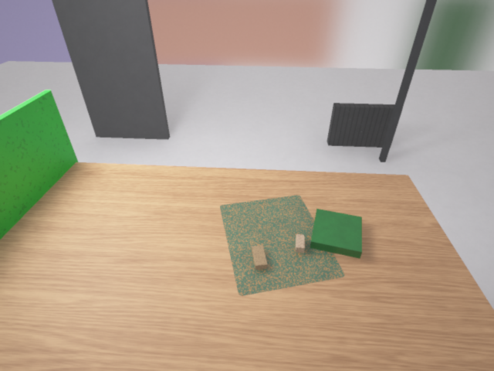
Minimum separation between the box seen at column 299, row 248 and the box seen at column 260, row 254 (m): 0.089
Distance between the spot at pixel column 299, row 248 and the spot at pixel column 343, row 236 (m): 0.131
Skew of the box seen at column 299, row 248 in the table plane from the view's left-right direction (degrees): 82
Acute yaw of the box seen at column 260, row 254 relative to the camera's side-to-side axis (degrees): 82
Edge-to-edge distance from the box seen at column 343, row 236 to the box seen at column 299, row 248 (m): 0.017
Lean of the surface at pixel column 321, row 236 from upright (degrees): 90
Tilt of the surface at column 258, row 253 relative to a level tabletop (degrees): 1
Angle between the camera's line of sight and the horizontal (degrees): 36
